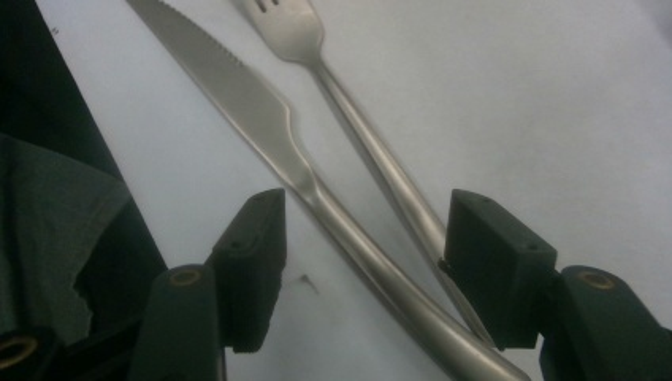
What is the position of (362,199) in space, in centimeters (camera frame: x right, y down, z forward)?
(1.1, 0.3, 13.6)

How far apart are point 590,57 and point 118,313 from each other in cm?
24.6

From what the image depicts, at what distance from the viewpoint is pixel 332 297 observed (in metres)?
0.135

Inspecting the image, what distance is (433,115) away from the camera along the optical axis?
137 mm

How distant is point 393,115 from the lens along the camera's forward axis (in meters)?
0.137

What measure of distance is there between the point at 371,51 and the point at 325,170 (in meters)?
0.052

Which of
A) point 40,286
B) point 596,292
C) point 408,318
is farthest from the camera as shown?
point 40,286

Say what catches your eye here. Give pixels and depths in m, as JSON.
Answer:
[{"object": "knife", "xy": [262, 132], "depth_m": 0.140}]

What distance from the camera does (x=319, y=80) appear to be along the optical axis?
140mm

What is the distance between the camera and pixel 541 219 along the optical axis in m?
0.132

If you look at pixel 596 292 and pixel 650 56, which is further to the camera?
pixel 650 56

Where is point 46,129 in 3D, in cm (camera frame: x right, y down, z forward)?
(-16.0, -3.5, 19.0)

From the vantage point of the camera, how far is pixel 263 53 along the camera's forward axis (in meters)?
0.142

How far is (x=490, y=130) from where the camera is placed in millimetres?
135

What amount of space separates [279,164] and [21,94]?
16.3 centimetres

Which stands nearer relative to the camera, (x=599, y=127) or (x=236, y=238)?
(x=236, y=238)

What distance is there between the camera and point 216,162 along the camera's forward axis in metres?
0.140

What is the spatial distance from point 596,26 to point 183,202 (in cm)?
18.0
